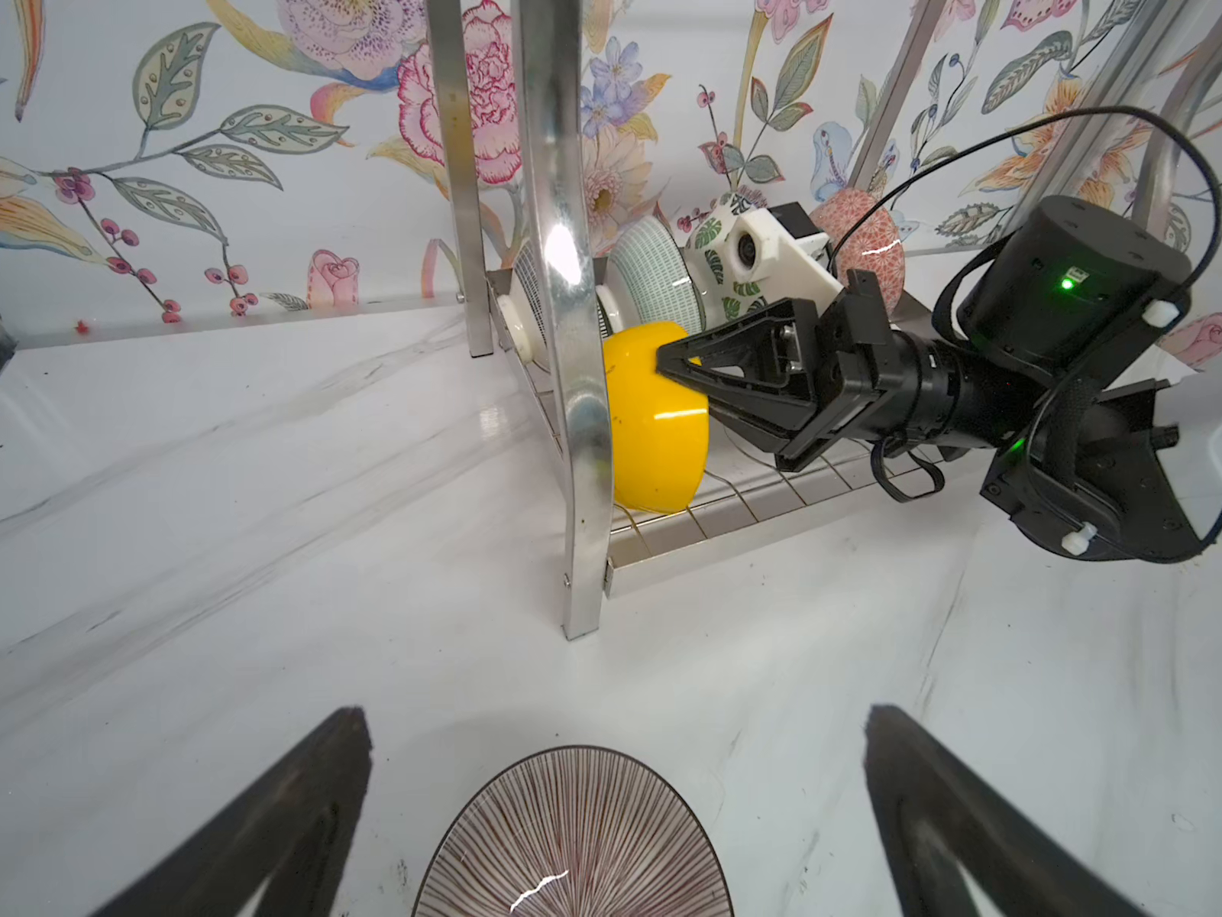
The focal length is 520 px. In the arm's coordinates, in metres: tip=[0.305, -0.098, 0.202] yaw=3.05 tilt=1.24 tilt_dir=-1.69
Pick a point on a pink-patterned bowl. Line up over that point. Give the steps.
Pink-patterned bowl: pixel (872, 253)
Spot straight below the gripper: (582, 882)
Gap right in the image ~ 0.221 m
Gap up in the image ~ 0.364 m
Image right, in the arm's axes = (cos(yaw), sin(yaw)) = (cos(3.05), sin(3.05)) = (-0.996, 0.091)
Image up, in the arm's axes = (-sin(yaw), cos(yaw)) = (-0.091, -0.996)
Move = gap right * image right + gap up * image up = 0.221 * (-0.996, 0.091) + 0.364 * (-0.091, -0.996) = (-0.253, -0.342) m
Target = tip + move = (0.305, -0.098) + (-0.253, -0.342) = (0.052, -0.440) m
Distance to move = sqrt((-0.253)**2 + (-0.342)**2) = 0.425 m
Lined up before moving (within 0.02 m)? 0.425 >= 0.02, so no
